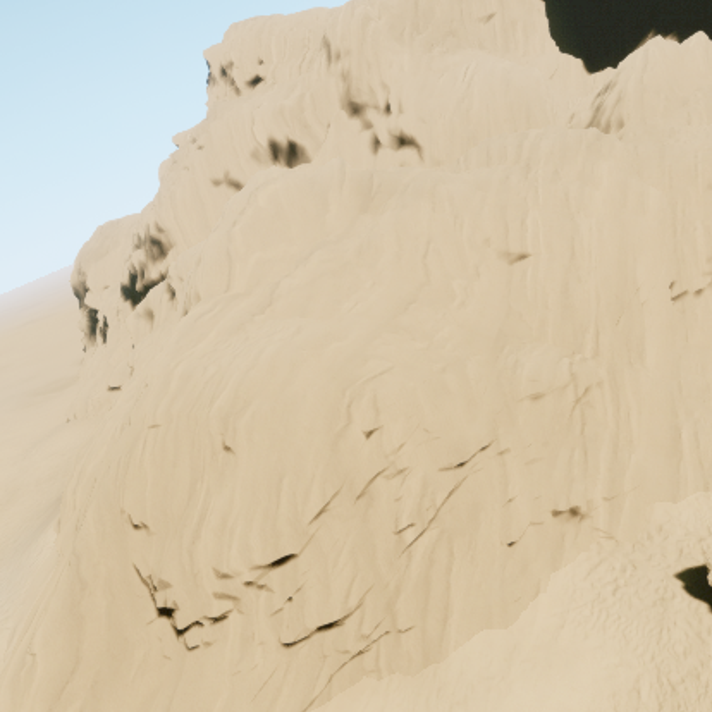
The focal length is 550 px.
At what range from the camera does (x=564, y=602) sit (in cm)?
1851

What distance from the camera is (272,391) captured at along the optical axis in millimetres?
16968

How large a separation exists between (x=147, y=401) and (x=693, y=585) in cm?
1909

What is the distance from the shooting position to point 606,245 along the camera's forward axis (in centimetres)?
2442

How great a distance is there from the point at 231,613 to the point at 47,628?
6.09 metres

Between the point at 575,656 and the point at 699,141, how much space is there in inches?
1030

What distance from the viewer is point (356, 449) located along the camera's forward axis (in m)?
16.7

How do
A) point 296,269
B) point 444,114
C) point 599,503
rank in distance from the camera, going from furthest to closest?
1. point 444,114
2. point 296,269
3. point 599,503

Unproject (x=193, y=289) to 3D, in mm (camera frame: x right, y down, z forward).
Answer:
(-6966, -2760, 23649)

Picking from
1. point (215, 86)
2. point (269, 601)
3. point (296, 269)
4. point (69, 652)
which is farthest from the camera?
point (215, 86)

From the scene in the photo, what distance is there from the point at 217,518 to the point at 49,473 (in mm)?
28380

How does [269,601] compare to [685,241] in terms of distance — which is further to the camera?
[685,241]

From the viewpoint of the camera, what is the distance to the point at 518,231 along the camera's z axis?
1022 inches

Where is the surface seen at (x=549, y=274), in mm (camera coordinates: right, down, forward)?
(8442, -3498, 24415)

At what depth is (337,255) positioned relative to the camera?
2408cm

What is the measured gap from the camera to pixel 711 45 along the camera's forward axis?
124 ft

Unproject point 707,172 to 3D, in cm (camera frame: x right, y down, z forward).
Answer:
(1739, -897, 2801)

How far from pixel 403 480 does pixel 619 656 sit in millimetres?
8452

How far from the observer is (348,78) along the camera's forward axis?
40.3 metres

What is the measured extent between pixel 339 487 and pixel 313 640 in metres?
4.99

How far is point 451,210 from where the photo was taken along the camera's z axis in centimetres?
2616

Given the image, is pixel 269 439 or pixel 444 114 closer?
pixel 269 439

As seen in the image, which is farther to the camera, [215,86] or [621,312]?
[215,86]
